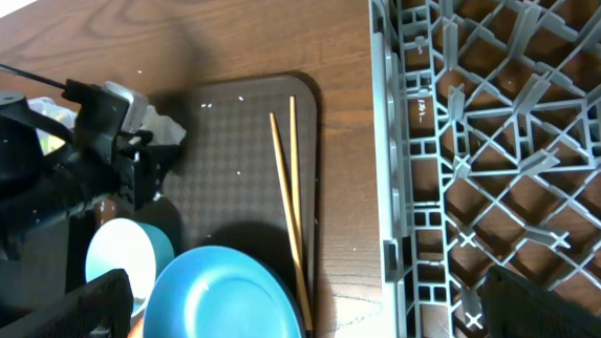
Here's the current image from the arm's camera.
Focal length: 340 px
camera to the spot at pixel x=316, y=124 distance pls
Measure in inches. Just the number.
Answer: 14.7
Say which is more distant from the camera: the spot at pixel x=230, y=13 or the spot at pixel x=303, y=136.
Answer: spot at pixel x=230, y=13
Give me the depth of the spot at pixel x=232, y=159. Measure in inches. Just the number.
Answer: 16.6
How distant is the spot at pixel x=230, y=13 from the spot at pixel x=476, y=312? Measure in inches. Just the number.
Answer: 17.6
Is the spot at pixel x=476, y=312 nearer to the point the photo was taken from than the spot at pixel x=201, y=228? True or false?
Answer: True.
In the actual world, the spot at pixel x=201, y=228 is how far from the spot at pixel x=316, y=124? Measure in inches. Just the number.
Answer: 7.7
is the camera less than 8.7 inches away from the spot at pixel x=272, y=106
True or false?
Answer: False.
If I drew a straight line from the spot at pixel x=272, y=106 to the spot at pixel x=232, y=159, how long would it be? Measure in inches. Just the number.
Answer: 3.2
